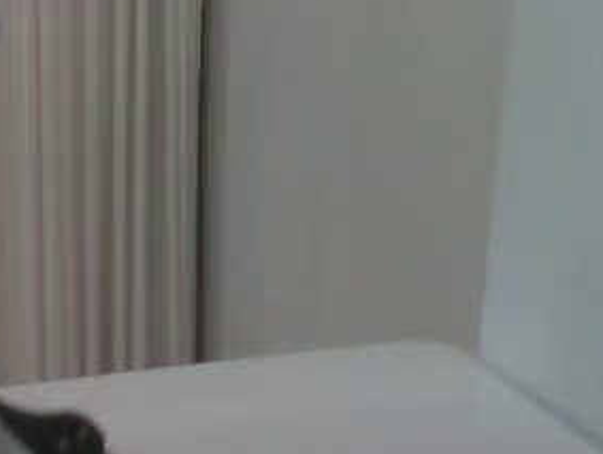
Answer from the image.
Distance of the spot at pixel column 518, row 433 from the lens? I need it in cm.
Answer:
77.4 cm
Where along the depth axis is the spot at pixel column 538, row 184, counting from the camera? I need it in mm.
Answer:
819 mm
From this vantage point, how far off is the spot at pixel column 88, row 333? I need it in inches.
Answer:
73.3 in
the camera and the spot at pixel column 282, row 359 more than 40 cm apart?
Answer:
Yes
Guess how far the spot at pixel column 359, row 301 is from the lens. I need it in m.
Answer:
1.426 m
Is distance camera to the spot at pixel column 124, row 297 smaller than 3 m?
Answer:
Yes
